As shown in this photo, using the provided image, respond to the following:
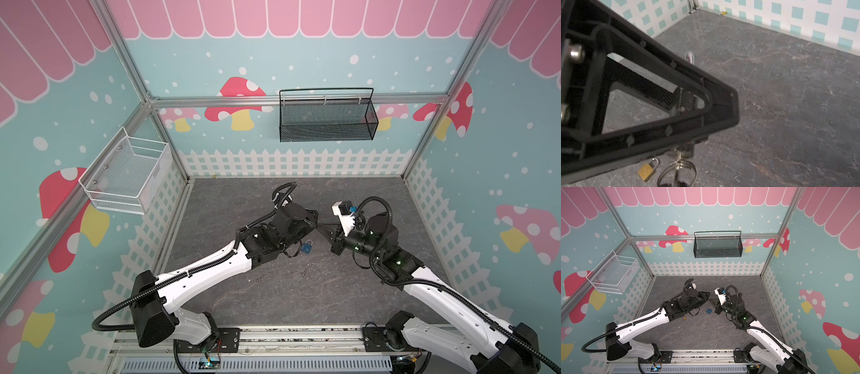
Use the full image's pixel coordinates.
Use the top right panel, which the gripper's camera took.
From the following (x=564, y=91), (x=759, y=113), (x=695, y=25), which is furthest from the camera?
(x=695, y=25)

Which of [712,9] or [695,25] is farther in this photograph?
[712,9]

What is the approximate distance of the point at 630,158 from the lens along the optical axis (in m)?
0.074

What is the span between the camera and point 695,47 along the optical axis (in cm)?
65.8

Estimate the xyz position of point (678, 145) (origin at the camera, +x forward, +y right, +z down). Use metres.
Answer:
(0.087, -0.013, 0.018)

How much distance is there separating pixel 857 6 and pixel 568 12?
0.595 metres

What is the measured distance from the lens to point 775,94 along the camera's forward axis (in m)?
0.497

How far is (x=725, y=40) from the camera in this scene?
25.95 inches

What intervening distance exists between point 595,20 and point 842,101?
0.480m

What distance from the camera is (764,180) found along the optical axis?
384mm

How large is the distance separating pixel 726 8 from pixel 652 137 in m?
0.773

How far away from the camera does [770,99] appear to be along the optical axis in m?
0.490

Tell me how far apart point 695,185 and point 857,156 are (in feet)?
0.838

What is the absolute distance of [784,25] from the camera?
2.205 feet

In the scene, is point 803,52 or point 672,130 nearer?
point 672,130

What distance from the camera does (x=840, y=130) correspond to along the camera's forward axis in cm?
42.6

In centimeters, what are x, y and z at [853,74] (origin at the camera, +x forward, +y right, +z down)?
(50.1, 28.2, -3.9)

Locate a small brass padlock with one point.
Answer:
[646,170]
